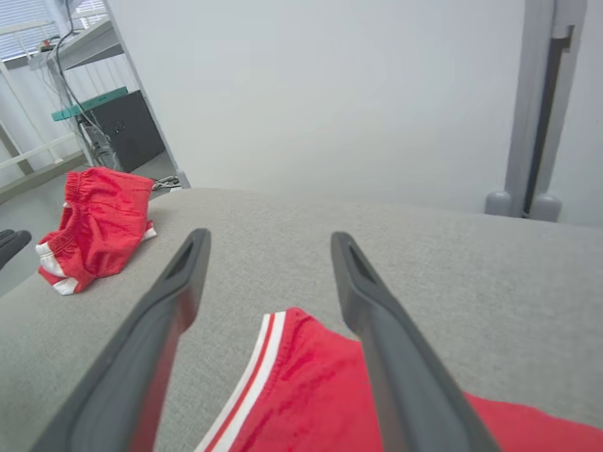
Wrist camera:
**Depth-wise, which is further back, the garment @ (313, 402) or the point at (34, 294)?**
point at (34, 294)

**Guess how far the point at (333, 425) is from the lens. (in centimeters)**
16.1

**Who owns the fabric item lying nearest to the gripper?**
The photo does not indicate who owns it, so this cannot be determined.

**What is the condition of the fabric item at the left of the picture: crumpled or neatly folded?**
Crumpled

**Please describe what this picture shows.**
A two-fingered gripper is positioned over a grey surface on which red fabric items with white trim are lying, with a pale panel behind them.

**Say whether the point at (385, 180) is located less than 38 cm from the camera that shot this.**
no

